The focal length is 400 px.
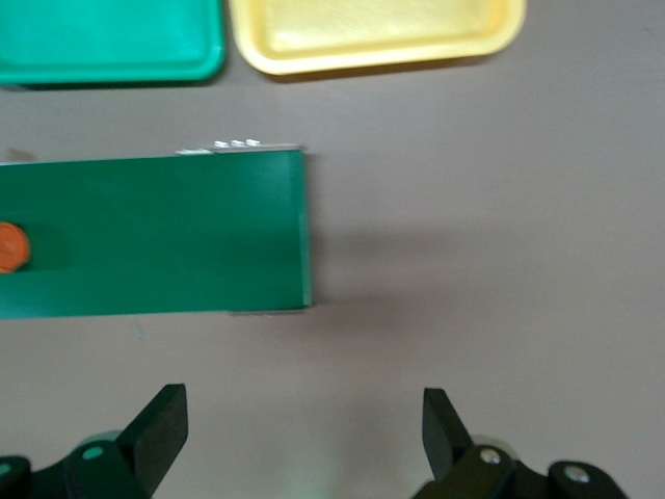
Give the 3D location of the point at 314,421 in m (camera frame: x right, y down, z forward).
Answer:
(-0.026, 0.211, 0.497)

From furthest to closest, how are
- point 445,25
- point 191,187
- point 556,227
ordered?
point 556,227
point 445,25
point 191,187

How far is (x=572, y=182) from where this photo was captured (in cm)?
42.6

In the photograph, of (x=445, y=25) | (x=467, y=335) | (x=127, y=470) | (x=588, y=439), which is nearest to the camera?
(x=127, y=470)

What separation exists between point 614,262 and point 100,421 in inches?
25.31

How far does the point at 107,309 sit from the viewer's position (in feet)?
1.272

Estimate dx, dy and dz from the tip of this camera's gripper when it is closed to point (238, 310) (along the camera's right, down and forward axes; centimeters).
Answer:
(-8.3, -0.3, 22.5)

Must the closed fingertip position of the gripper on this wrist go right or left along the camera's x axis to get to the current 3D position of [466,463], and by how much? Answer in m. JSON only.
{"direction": "right", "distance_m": 0.044}

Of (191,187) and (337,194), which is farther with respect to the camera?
(337,194)

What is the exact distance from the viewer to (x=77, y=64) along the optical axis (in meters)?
0.396

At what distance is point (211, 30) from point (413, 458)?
536 mm

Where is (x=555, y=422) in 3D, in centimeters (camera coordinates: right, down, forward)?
(27.3, 21.3, 49.5)

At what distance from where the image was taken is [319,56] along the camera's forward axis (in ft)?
1.241

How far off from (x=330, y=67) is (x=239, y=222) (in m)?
0.171

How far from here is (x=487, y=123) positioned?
1.352ft

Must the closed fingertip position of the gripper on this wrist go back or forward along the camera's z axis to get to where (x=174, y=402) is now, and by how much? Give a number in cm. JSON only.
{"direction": "back", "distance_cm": 2.6}

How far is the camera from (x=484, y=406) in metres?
0.490

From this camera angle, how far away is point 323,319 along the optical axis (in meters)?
0.464

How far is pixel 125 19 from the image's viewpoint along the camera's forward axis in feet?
1.281

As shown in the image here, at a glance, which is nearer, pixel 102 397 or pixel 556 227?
pixel 556 227

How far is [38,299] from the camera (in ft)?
1.264

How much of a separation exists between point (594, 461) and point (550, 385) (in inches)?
5.09

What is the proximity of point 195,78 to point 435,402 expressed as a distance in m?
0.371

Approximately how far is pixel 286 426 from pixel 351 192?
0.985 ft

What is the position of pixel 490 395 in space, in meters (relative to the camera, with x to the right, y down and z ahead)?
(0.190, 0.176, 0.487)

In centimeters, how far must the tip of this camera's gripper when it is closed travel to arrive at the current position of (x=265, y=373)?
33.8
